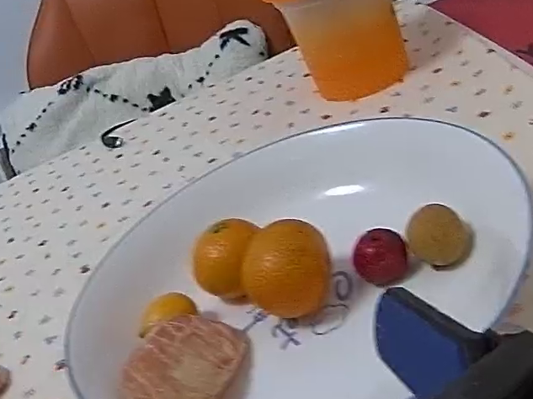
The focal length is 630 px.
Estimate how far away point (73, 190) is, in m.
0.53
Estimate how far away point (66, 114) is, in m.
0.97
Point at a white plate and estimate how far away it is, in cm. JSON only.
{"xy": [312, 384], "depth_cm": 22.8}
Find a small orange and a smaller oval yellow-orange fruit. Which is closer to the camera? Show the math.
Small orange: pixel (285, 273), depth ≈ 24.7 cm
Smaller oval yellow-orange fruit: pixel (172, 304), depth ≈ 27.9 cm
Depths: 24.7 < 27.9
Closer: small orange
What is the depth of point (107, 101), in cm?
95.9
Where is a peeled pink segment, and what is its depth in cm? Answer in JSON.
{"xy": [186, 361], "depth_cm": 23.7}
